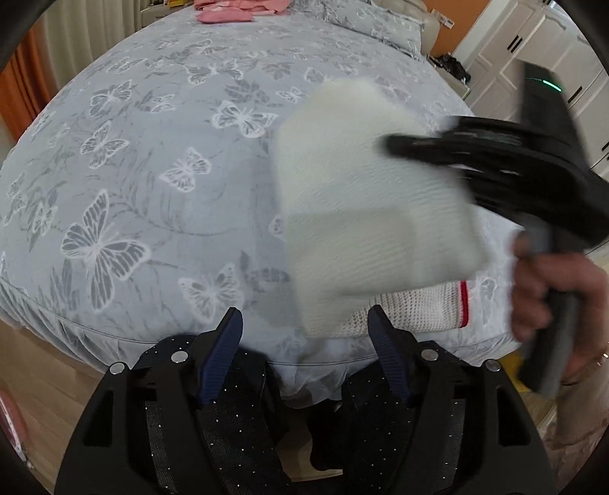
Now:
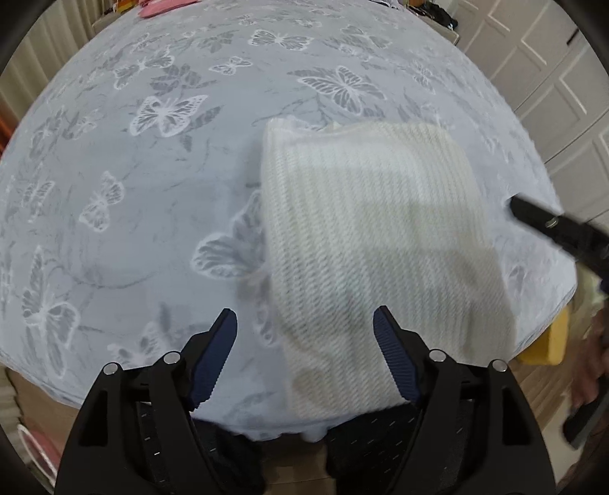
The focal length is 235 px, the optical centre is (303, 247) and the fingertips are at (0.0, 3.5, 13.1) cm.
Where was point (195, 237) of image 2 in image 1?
[272, 211]
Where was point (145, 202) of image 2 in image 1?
[231, 179]
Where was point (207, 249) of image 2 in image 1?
[281, 221]
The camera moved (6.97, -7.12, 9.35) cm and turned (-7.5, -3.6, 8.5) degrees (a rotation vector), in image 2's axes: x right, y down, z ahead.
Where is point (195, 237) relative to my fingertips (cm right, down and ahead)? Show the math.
Match in image 1: (272, 211)
Lens distortion: too large to triangulate
Estimated depth ≈ 20.2 cm
Right of the camera ≈ -10.1 cm
Down from the camera ≈ -0.9 cm
From the fingertips = (right, down, depth) - fingertips = (-10.1, -0.9, 20.2) - (0.0, 3.5, 13.1) = (-10.1, -4.4, 7.1) cm
Is that point where the fingertips would close? no
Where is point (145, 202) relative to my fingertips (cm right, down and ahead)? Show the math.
Match in image 1: (231, 179)
Lens distortion: too large to triangulate
Estimated depth ≈ 20.3 cm
Right of the camera ≈ -16.7 cm
Down from the camera ≈ -4.7 cm
From the fingertips = (right, down, depth) - fingertips = (-16.7, -4.7, 20.3) - (0.0, 3.5, 13.1) = (-16.7, -8.2, 7.2) cm
Is that point where the fingertips would close? no
